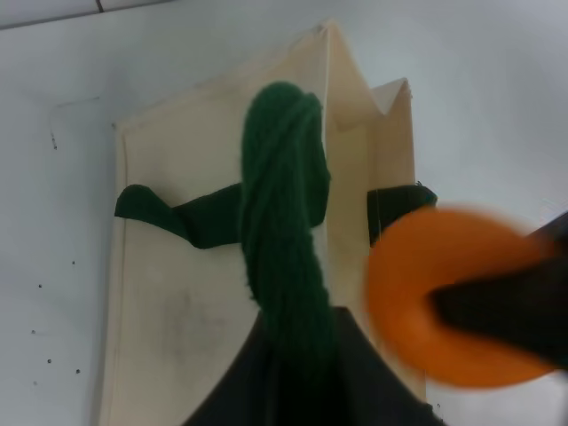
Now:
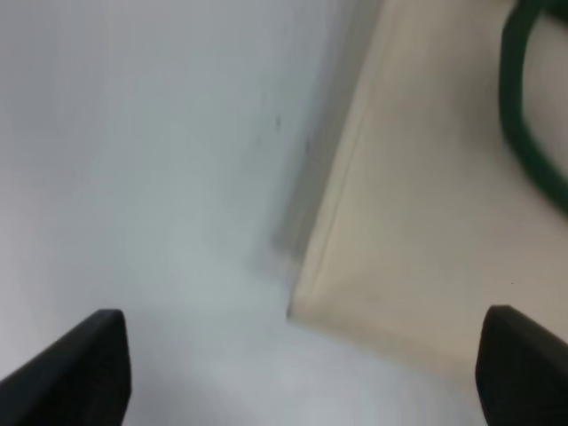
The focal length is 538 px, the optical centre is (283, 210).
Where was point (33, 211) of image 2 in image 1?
out of view
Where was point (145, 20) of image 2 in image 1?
out of view
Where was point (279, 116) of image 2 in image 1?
[60, 373]
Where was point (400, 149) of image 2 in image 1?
[159, 379]
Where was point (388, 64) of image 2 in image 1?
[138, 316]
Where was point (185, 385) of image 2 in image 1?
out of view
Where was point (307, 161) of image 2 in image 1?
[89, 405]
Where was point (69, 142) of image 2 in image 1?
out of view
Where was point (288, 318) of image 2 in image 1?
out of view
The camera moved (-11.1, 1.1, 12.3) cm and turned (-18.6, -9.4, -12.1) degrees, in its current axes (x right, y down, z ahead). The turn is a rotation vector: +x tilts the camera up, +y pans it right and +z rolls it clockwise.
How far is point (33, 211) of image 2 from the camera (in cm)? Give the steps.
Match in image 1: out of view, so can't triangulate
Depth ~ 39.6 cm
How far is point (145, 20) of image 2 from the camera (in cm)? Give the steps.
Match in image 1: out of view, so can't triangulate
Depth ~ 36.6 cm
